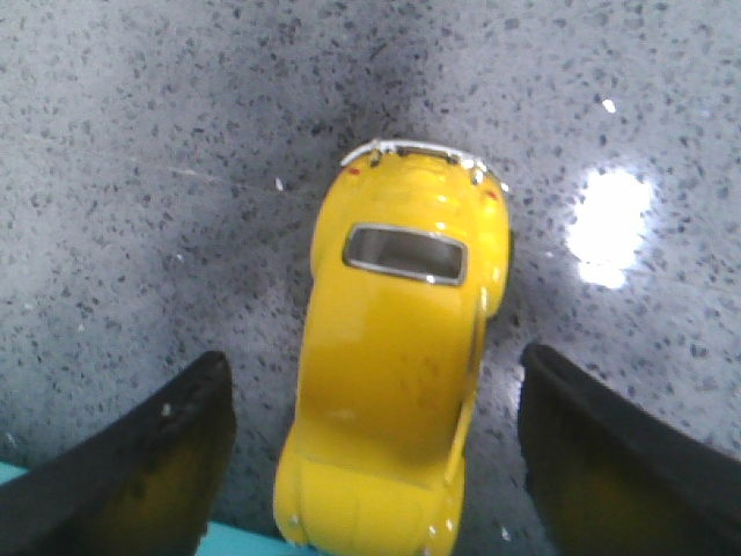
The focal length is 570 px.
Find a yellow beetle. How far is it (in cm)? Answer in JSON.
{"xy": [410, 248], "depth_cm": 11.5}
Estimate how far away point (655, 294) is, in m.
0.140
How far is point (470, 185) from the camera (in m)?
0.125
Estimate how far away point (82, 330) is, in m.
0.169
